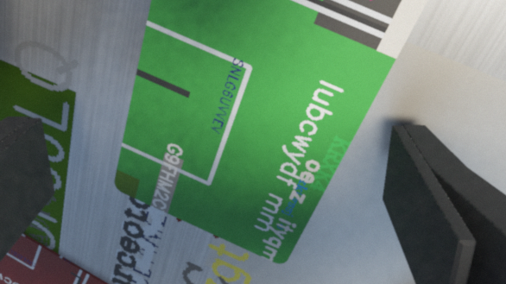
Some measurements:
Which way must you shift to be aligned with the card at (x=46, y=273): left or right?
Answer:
Left
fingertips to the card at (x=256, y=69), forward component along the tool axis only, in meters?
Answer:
0.012 meters
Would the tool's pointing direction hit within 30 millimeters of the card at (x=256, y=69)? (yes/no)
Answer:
Yes
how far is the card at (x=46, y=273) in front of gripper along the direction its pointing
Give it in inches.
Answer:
1.5 inches
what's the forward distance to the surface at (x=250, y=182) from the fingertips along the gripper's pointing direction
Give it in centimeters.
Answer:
1.5 centimeters
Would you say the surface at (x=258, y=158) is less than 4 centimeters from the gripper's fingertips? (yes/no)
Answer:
Yes
